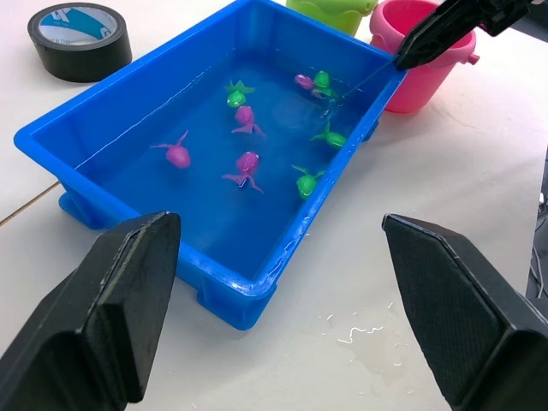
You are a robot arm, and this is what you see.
Does the spot at column 78, row 127 lie beyond 4 in of the camera? Yes or no? yes
At what distance from the camera does the spot at column 385, row 93 appear? 11.4 in
depth from camera for the spot at column 128, row 136 11.5 in
